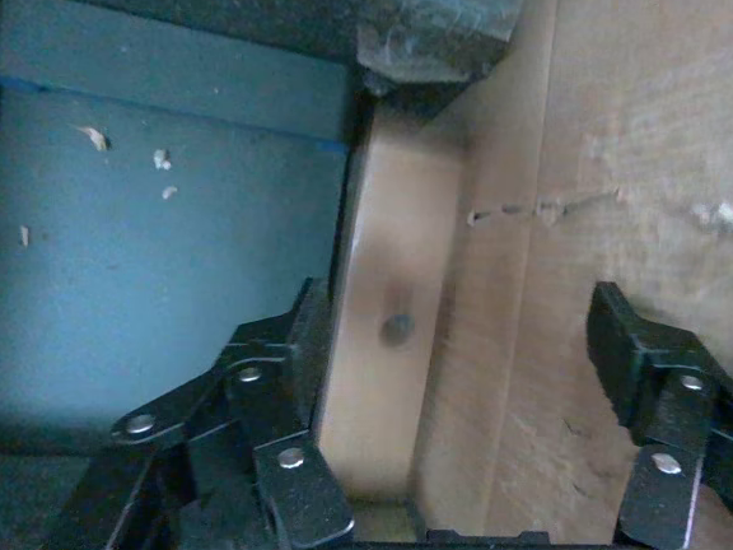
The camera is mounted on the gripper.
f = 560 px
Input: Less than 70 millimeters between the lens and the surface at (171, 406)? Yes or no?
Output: no
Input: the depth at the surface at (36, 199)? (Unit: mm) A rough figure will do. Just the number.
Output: 286
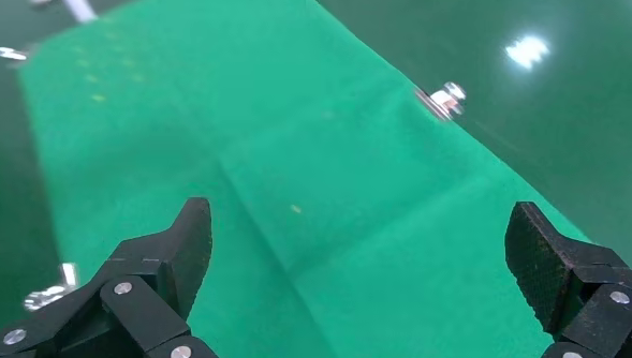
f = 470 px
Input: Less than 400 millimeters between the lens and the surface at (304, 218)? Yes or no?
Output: no
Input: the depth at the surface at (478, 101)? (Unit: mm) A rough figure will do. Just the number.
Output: 667
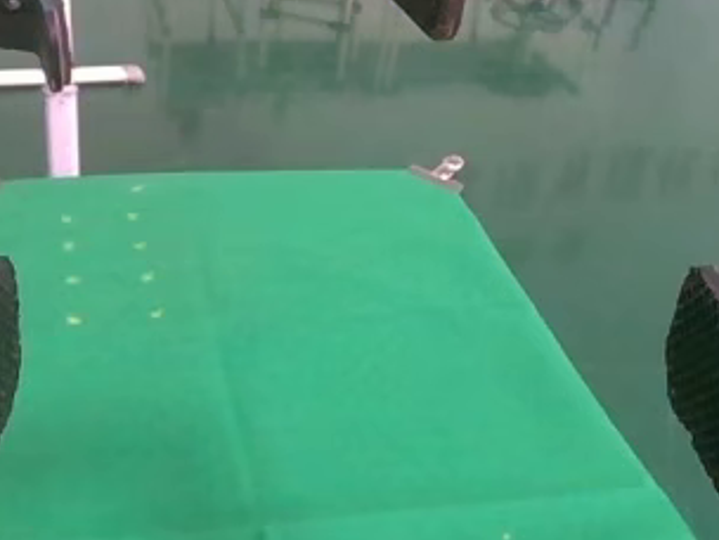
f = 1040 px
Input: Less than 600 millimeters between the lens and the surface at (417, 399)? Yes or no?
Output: no
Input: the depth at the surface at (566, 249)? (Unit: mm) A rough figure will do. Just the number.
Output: 2262
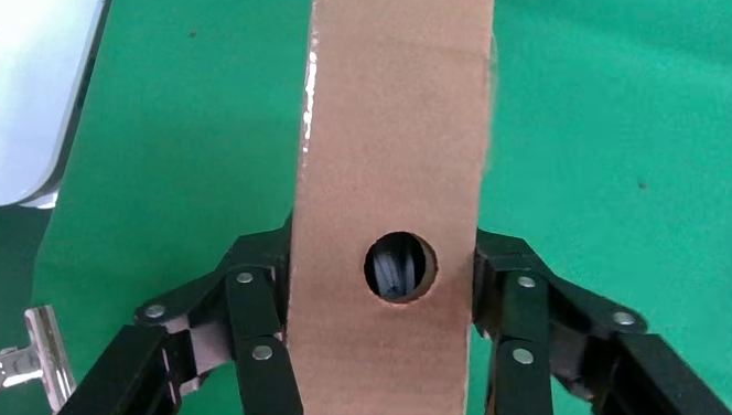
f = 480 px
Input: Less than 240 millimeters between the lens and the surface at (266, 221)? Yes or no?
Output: no
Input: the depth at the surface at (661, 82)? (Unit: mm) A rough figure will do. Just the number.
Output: 394
